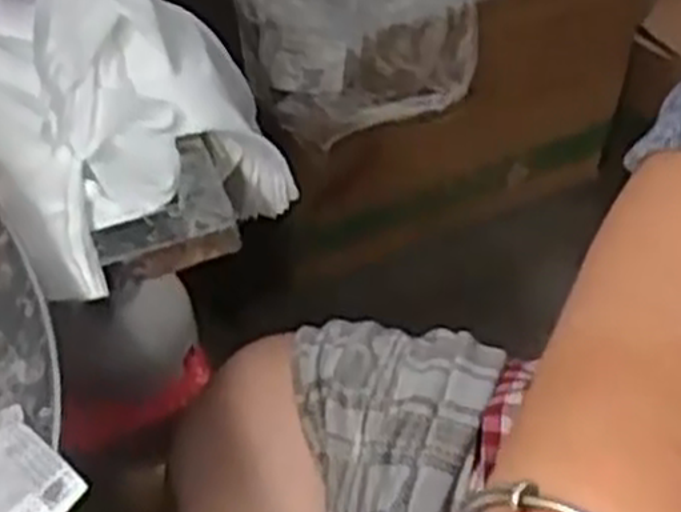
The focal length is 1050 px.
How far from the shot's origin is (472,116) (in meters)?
1.068

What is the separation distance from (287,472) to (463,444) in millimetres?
84

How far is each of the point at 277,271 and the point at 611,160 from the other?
17.25 inches

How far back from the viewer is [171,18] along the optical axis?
491mm

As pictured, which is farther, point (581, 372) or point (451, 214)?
point (451, 214)

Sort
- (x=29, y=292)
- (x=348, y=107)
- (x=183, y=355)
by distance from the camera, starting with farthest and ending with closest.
(x=348, y=107)
(x=183, y=355)
(x=29, y=292)

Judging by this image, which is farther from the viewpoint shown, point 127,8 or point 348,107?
point 348,107

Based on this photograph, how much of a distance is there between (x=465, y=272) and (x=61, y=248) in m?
0.963

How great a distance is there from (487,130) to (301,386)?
65.7 cm

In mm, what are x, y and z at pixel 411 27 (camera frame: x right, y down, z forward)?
(65, -209, 955)

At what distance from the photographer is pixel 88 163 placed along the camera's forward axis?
17.75 inches

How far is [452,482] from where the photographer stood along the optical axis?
0.469m

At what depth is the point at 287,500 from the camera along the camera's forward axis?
1.608 feet

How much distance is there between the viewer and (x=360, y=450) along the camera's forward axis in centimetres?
49.1

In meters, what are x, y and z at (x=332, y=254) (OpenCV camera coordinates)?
(-0.009, -0.002, 1.189)

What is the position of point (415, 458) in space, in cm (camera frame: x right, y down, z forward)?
(3.4, 9.2, 47.4)

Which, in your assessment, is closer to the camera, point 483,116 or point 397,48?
point 397,48

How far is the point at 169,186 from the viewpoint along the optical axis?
43.7cm

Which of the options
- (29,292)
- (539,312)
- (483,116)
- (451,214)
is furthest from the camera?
(539,312)

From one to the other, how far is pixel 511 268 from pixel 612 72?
0.324 m

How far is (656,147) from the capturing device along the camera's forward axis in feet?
1.072

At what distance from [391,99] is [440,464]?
1.713 feet

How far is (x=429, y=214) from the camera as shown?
1.216 meters
